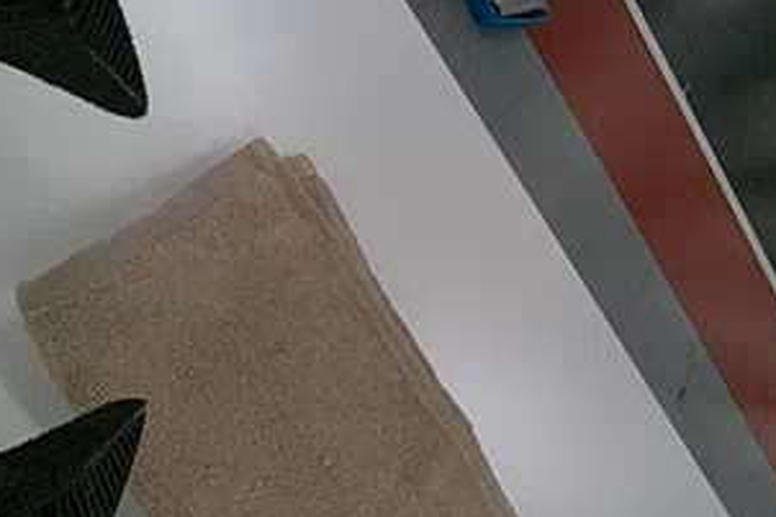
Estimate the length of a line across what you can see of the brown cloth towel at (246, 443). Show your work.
Actual size ≈ 17.4 cm
Edges: (144, 505), (415, 343)
Apparent size = √((415 - 144)² + (505 - 343)²) = 316 px
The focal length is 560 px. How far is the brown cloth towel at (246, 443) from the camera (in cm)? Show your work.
Distance = focal length · actual size / apparent size = 560 · 17.4 / 316 = 30.8 cm
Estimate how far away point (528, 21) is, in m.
1.853
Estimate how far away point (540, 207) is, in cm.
181.0
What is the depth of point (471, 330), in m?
0.380
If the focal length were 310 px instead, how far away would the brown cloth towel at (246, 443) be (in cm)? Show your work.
Distance = focal length · actual size / apparent size = 310 · 17.4 / 316 = 17.1 cm
